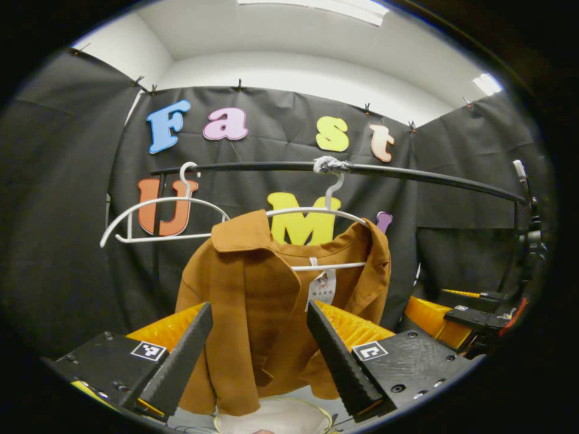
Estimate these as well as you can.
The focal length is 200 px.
What's the 3D distance pixel [167, 279] to pixel [301, 160]?
A: 88.0 cm
B: 45.7 cm
Answer: A
What's the 3D distance pixel [362, 246] to pixel [261, 115]?
A: 18.5 cm
B: 87.3 cm
C: 190.0 cm
D: 40.2 cm
Answer: B
What's the 3D distance pixel [290, 78] to pixel [277, 196]?
A: 40.8 cm
B: 26.5 cm
C: 96.8 cm
D: 62.9 cm
Answer: C
Pixel [290, 78] — depth?
A: 13.5 cm
B: 50.2 cm
C: 97.0 cm
D: 26.0 cm
Answer: C
From where this photo was taken, how far away is pixel [261, 115]?
A: 164.7 cm
B: 84.8 cm
Answer: B
delta depth pixel [277, 196] vs pixel [362, 246]?
A: 50.1 cm
B: 71.0 cm
Answer: A
